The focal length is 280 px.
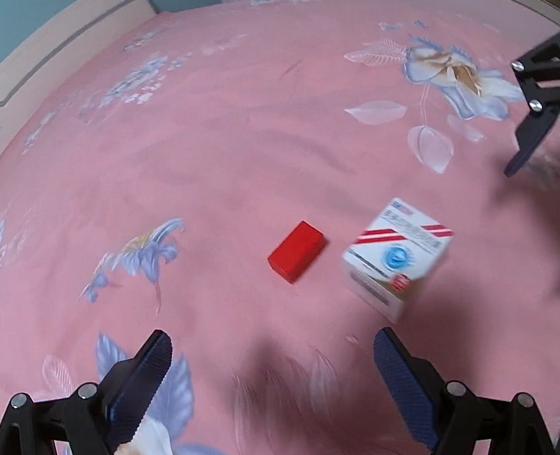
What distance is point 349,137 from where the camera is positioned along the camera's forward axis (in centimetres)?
25.5

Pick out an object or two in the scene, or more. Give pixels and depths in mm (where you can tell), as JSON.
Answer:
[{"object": "blue emblem", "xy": [398, 259], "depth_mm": 136}, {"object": "pink flowered bed cover", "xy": [227, 140], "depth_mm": 295}, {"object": "white headboard", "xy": [33, 77]}, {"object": "small red box", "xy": [298, 251], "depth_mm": 189}]

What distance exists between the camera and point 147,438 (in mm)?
143

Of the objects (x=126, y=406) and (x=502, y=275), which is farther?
(x=502, y=275)

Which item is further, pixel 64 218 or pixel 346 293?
pixel 64 218

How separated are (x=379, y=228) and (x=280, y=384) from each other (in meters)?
0.114

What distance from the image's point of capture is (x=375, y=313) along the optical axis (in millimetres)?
164

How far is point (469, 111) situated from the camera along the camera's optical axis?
244 mm

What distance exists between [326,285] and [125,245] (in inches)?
7.70

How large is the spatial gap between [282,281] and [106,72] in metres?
1.088

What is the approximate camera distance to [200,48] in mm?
535

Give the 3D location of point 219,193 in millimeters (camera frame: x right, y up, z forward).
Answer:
(-56, 32, 251)

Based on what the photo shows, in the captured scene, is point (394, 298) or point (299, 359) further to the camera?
point (299, 359)

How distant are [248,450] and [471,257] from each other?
203 millimetres

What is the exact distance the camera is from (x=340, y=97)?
0.293 m

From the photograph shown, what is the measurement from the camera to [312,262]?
19.6 cm

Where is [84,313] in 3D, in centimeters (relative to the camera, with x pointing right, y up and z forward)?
(-19.4, -7.9, 21.2)

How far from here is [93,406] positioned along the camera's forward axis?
0.054 metres
